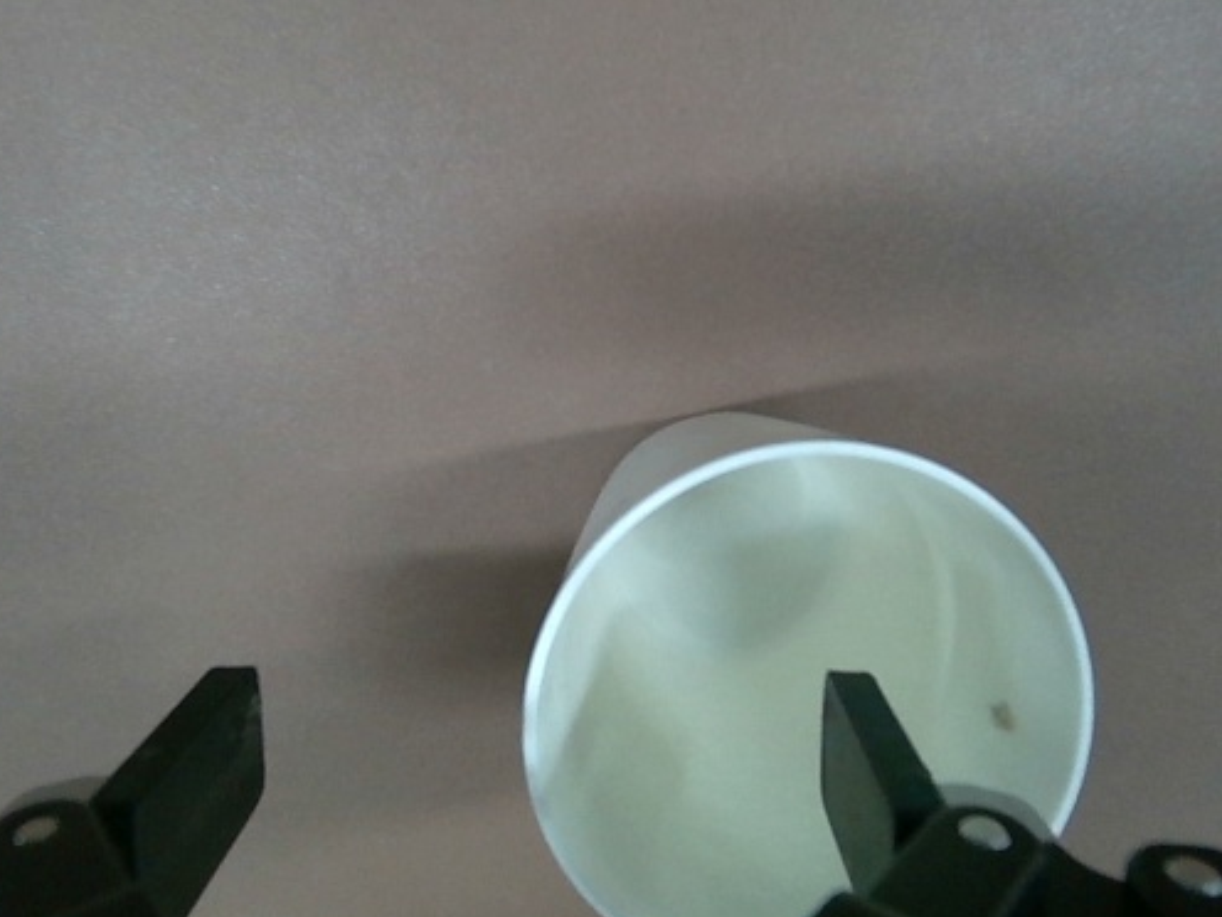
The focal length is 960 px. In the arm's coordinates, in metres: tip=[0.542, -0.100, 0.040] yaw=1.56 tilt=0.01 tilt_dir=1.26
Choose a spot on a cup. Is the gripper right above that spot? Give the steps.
Cup: at (755, 555)
Spot straight below the gripper: (541, 724)
Error right in the picture ≈ 0.045 m
Error up in the picture ≈ 0.015 m
Picture right, in the arm's axes = (cos(yaw), sin(yaw)) = (cos(1.56), sin(1.56)) = (0.011, 1.000)
Picture up, in the arm's axes = (-sin(yaw), cos(yaw)) = (-1.000, 0.011)
Move = error right · picture right + error up · picture up = 0.045 · (0.011, 1.000) + 0.015 · (-1.000, 0.011) = (-0.015, 0.045) m
Target = tip + move = (0.542, -0.100) + (-0.015, 0.045) = (0.527, -0.055) m
Length of the move = √((-0.015)² + 0.045²) = 0.047 m
Lined up (within 0.02 m)? 0.047 ≥ 0.02, so no
